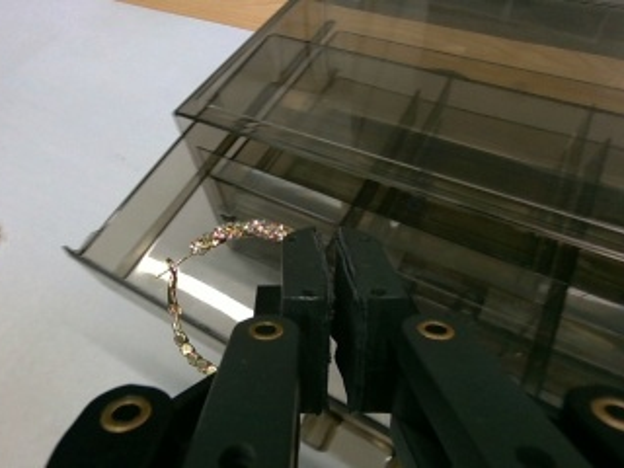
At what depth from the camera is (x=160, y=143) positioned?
30.9 cm

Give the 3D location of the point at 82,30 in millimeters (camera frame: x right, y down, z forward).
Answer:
(-230, -205, 410)

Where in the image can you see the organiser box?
(500, 127)

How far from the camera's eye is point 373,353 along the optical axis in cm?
7.8

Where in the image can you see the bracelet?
[203,283]

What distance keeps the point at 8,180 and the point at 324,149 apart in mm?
273

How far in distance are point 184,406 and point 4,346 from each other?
0.228 metres

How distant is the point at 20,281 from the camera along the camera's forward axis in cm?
25.0

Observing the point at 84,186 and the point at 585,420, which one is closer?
the point at 585,420

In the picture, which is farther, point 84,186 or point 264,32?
point 84,186

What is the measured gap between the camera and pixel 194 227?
264mm

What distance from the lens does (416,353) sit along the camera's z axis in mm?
65

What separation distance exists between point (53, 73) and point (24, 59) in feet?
0.160

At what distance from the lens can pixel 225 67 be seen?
0.597ft

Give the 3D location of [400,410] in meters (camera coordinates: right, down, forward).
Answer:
(0.015, 0.031, 0.074)

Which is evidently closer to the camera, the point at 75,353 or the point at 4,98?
the point at 75,353

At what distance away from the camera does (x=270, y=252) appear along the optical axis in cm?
25.0

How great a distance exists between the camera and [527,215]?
13.1cm

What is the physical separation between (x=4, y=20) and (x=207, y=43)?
9.74 inches
